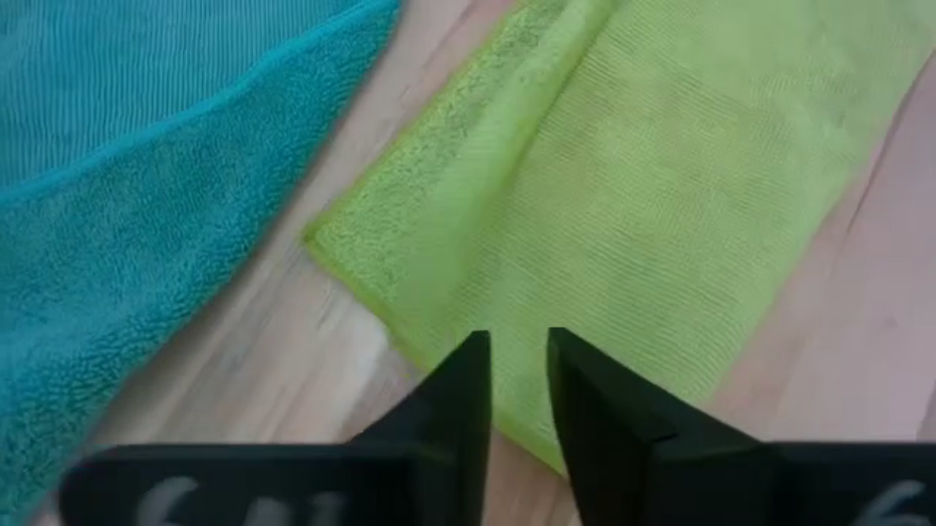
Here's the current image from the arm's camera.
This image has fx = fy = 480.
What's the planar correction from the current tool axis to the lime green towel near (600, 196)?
0.038 metres to the right, 0.020 metres up
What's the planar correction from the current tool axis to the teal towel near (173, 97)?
0.128 metres to the left, 0.056 metres up
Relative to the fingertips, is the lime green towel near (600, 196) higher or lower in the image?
higher
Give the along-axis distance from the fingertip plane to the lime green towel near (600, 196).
0.081 metres
